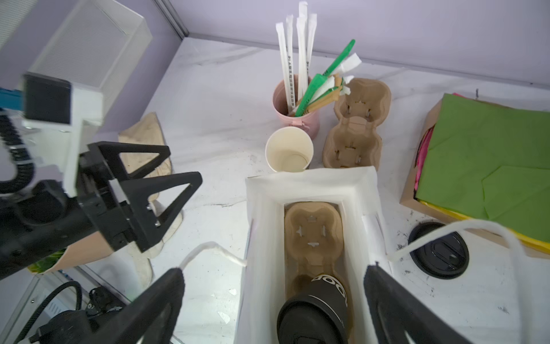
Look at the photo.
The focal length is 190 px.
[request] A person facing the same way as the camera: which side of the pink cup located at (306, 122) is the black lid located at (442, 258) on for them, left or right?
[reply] Right.
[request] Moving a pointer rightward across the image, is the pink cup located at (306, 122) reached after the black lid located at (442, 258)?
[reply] No.
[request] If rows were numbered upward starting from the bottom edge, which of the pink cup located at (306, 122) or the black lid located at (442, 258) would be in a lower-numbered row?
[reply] The black lid.
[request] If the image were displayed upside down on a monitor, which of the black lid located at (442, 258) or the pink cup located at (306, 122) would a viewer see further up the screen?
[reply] The black lid.
